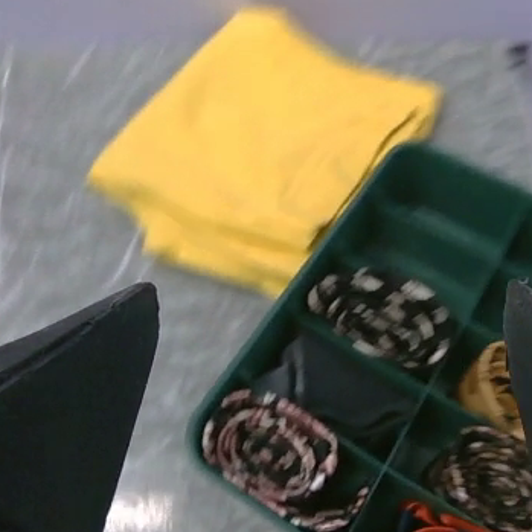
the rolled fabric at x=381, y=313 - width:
6.4 cm
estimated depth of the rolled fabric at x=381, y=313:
43.8 cm
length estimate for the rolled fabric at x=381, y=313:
10.8 cm
